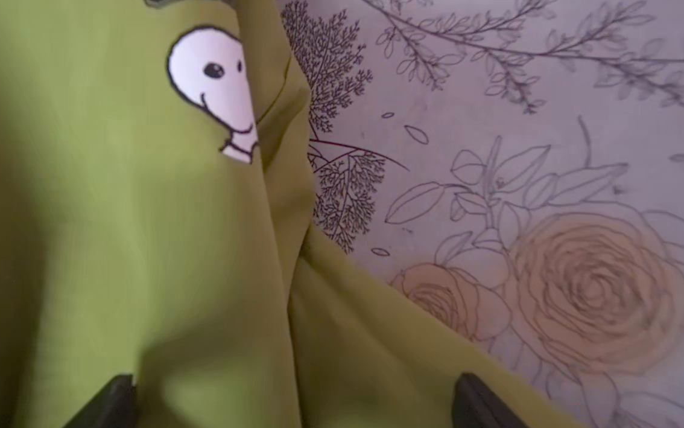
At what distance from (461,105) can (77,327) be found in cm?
11.8

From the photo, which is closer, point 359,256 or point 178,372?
point 178,372

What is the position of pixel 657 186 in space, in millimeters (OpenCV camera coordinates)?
(77, -7, 110)

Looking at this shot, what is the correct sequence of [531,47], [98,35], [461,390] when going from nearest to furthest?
[98,35], [461,390], [531,47]

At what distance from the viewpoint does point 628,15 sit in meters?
0.110

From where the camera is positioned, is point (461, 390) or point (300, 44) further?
point (300, 44)

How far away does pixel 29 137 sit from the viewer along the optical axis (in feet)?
0.269

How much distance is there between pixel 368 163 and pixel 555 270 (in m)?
0.060

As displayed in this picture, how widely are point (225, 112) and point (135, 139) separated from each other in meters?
0.019

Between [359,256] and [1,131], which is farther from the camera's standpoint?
[359,256]

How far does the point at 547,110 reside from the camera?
4.65 inches

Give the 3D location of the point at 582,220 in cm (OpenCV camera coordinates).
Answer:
(6.2, 0.1, 11.6)

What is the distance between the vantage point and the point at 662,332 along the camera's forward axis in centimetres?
11.1

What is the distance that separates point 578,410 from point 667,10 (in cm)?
9.8

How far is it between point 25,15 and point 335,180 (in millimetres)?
97

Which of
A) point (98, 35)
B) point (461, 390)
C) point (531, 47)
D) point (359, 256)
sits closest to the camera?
point (98, 35)

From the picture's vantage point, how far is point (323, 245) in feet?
0.443

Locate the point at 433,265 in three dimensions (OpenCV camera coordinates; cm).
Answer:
(2.7, 1.4, 13.0)

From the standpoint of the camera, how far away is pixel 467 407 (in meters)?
0.094

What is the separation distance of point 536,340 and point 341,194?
2.67 inches

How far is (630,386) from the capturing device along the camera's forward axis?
114mm

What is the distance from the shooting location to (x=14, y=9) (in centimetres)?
7.3

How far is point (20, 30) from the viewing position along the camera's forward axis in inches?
2.93
